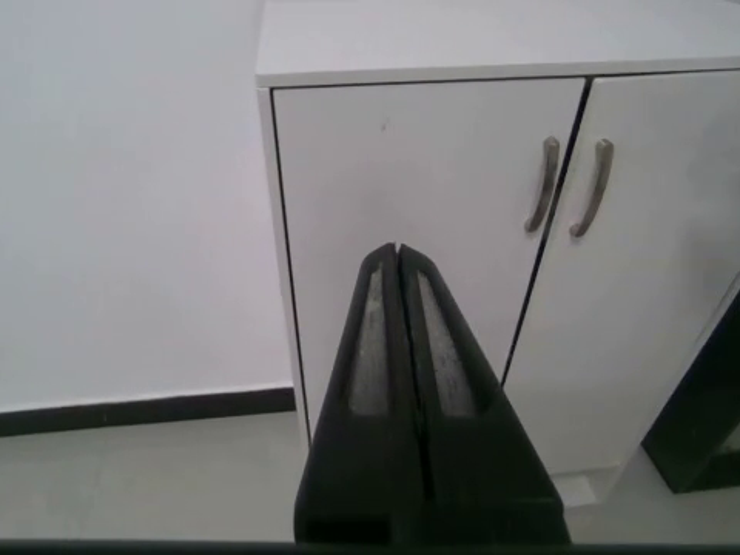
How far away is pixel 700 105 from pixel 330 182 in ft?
0.96

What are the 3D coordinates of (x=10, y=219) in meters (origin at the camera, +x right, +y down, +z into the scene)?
(-0.471, -0.076, 0.644)

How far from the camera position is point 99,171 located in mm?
622

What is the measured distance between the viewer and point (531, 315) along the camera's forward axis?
20.45 inches

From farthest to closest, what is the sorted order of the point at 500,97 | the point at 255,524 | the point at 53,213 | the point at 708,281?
the point at 255,524, the point at 53,213, the point at 708,281, the point at 500,97

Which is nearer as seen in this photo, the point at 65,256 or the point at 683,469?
the point at 65,256

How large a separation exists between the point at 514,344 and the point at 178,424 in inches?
26.18

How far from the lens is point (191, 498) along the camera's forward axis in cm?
82.8

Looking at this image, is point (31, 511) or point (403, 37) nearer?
point (403, 37)

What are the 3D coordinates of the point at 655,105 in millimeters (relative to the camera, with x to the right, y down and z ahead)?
(216, -130, 389)

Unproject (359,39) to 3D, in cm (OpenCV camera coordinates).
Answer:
(-0.8, -17.9, 38.1)

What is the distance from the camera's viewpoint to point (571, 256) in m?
0.48

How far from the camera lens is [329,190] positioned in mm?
383

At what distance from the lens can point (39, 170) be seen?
611 mm

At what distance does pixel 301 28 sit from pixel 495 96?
168 millimetres

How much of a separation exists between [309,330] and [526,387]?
0.28 meters

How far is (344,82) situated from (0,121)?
47.5 centimetres

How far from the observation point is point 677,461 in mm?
833

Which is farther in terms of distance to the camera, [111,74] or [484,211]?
[111,74]

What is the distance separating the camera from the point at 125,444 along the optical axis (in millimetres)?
891

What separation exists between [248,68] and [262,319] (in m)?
0.39

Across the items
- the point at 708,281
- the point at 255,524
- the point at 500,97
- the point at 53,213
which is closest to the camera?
the point at 500,97

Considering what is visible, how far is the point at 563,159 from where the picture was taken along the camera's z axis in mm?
409
